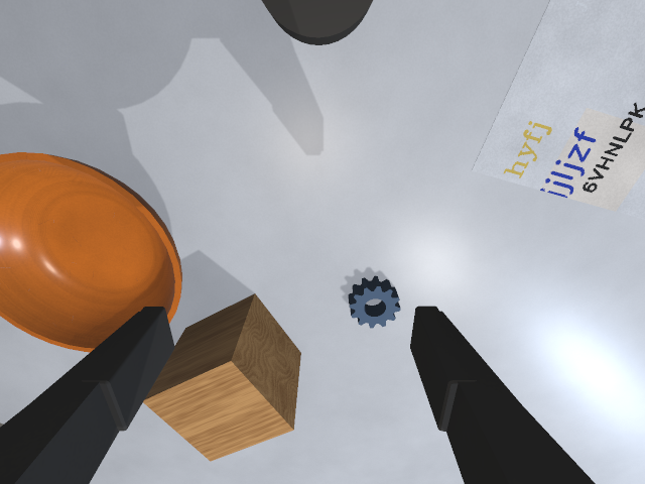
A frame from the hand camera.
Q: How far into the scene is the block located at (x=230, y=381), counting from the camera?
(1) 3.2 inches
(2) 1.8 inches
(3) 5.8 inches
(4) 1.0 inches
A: 3
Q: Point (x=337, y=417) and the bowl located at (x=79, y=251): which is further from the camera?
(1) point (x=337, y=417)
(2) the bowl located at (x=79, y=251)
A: 1
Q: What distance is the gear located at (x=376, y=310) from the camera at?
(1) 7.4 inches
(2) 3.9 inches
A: 1
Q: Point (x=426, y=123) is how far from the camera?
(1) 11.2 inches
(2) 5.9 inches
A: 2
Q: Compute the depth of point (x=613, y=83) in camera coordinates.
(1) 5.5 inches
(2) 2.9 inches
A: 1
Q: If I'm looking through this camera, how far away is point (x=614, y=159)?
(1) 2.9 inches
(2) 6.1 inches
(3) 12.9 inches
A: 2
